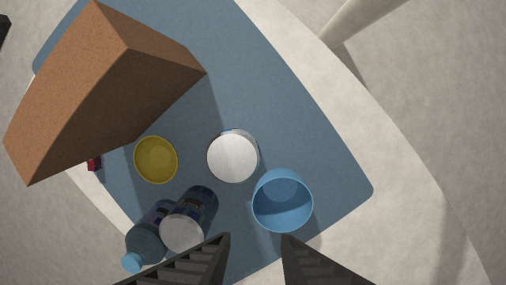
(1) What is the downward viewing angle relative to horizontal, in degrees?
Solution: 79
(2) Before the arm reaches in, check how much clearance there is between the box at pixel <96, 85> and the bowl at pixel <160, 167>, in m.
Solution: 0.010
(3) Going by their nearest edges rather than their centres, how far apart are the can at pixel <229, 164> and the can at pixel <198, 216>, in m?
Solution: 0.032
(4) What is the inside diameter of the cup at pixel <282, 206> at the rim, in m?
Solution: 0.082
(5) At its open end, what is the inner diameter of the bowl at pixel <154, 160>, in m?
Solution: 0.078
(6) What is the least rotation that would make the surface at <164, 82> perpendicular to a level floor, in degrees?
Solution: 0
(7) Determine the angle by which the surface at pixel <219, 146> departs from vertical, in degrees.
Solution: 90
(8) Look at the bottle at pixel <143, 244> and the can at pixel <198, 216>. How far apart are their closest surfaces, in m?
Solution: 0.007
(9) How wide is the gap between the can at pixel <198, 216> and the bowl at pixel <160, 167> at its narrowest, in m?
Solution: 0.032
